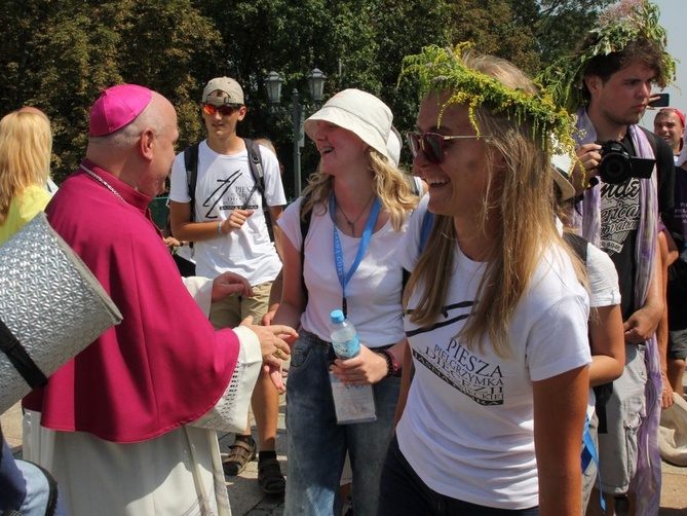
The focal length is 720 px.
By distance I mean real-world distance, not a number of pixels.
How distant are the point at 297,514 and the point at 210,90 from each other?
335 centimetres

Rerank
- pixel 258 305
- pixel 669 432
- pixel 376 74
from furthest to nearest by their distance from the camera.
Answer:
pixel 376 74 > pixel 258 305 > pixel 669 432

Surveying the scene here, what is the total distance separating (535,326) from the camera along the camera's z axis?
183cm

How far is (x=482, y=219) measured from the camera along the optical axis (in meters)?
2.00

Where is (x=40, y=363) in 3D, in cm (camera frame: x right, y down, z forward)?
(-49, 17, 117)

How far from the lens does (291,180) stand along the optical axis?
109 feet

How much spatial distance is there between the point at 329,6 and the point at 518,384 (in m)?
28.5

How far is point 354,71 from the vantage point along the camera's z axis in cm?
2811

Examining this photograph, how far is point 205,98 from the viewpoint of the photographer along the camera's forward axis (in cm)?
518

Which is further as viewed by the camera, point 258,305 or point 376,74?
point 376,74

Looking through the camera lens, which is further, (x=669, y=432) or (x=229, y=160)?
(x=229, y=160)

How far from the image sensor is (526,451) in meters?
2.02

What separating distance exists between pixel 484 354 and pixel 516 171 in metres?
0.50

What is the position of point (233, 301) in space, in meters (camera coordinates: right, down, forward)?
(-0.76, 0.30, 4.97)

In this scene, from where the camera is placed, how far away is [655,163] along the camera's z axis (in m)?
3.25

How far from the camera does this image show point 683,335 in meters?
5.01

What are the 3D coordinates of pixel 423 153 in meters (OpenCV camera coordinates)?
(0.23, -0.29, 2.03)

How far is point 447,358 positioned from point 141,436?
982 millimetres

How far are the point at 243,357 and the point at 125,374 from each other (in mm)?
432

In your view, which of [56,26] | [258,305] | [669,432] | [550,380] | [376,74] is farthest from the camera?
[376,74]

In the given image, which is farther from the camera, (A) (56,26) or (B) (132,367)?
(A) (56,26)

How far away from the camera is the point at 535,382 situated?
6.04ft

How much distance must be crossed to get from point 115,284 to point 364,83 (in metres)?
26.7
